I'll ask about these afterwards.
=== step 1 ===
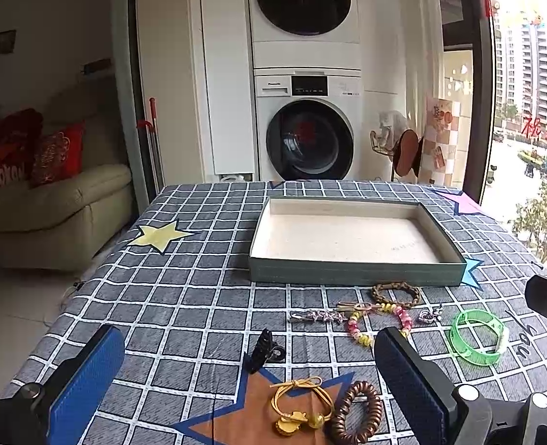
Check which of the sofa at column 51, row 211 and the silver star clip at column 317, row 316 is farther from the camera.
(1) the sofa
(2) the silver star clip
(1)

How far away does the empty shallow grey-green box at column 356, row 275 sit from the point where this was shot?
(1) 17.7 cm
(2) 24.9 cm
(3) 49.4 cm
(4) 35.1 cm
(4)

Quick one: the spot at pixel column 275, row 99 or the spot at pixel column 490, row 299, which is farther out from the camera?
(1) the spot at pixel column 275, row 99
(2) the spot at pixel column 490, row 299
(1)

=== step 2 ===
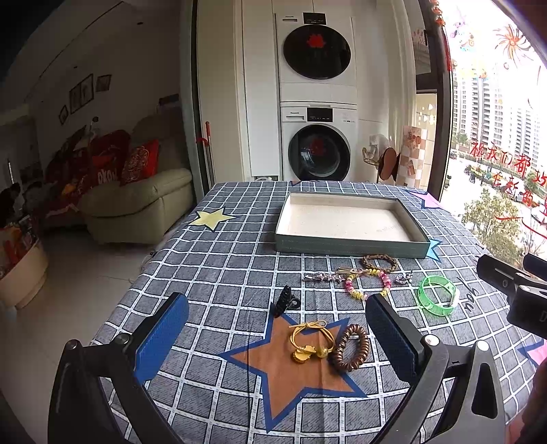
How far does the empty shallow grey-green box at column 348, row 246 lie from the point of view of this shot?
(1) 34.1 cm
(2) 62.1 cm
(1)

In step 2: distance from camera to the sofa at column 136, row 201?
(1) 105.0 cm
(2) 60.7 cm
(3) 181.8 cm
(1)

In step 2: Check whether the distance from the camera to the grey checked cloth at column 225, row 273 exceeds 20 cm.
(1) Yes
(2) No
(1)

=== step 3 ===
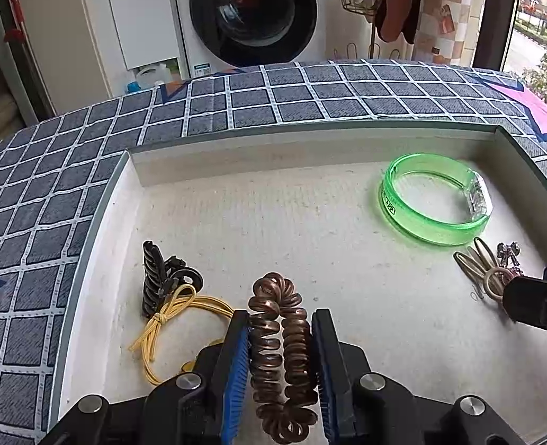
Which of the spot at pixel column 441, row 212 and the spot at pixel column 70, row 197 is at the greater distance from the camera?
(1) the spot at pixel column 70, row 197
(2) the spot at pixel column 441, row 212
(1)

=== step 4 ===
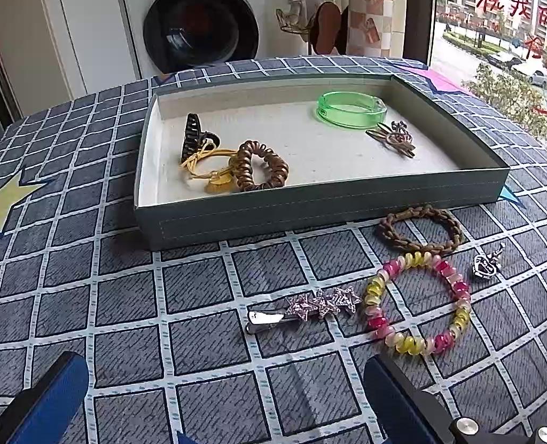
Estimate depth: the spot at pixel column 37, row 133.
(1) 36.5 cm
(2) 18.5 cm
(1)

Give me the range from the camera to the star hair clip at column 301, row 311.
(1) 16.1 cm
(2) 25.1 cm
(1)

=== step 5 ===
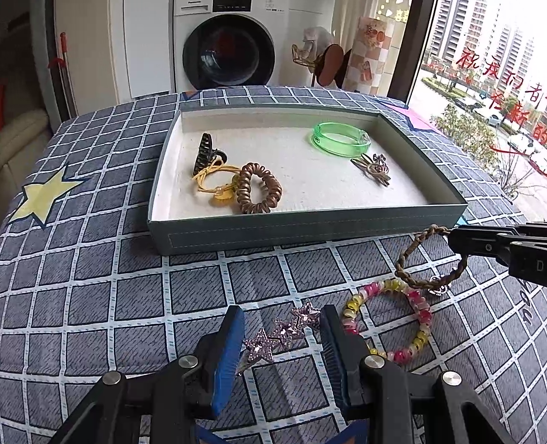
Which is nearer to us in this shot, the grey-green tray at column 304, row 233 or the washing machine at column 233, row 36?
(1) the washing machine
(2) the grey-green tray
(2)

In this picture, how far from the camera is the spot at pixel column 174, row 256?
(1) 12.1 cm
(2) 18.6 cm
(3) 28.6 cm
(2)

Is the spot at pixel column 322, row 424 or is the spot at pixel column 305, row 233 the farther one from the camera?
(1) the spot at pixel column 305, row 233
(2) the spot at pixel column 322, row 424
(1)

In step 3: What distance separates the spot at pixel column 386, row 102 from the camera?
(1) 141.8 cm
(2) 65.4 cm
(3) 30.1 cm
(3)

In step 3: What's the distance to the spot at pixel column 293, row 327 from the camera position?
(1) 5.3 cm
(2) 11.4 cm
(2)

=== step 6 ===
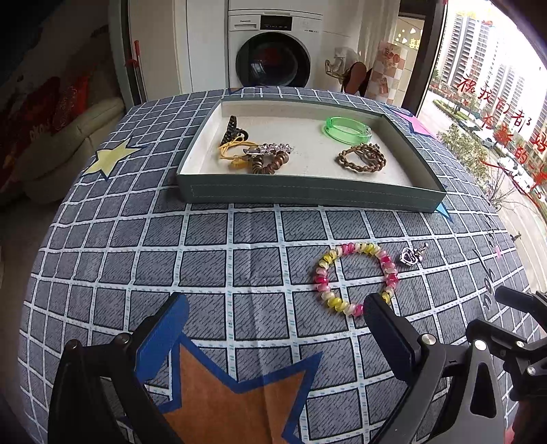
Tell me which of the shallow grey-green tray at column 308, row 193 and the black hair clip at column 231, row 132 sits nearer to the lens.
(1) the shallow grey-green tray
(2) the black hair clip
(1)

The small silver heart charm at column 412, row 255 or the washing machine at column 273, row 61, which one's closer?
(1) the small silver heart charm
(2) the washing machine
(1)

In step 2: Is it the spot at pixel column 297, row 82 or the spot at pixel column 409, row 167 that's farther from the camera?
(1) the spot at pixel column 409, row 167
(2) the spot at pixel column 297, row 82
(2)

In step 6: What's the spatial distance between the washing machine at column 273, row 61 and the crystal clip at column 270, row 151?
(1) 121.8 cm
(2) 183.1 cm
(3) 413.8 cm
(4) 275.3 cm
(1)

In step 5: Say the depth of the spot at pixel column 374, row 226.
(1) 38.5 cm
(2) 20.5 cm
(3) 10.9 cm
(2)

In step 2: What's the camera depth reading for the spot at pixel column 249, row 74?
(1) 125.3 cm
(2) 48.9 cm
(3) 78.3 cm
(1)

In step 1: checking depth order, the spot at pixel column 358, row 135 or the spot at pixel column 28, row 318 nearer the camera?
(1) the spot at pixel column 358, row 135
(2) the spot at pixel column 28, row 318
(2)

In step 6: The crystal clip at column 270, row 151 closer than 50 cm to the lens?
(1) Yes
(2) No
(1)

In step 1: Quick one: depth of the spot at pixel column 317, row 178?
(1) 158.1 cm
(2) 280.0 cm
(1)

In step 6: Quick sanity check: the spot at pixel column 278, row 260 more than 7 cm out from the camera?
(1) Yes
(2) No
(1)

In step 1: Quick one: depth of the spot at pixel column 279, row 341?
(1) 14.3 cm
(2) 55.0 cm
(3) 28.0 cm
(3)

